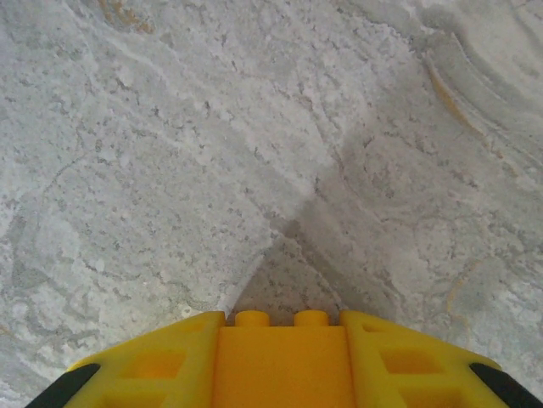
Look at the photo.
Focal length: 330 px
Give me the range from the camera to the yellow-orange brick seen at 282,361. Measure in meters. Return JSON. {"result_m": 0.077}
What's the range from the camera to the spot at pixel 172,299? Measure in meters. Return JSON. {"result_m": 0.092}
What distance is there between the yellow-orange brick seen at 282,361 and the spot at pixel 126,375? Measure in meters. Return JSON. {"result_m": 0.034}
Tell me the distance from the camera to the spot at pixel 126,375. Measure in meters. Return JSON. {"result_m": 0.060}
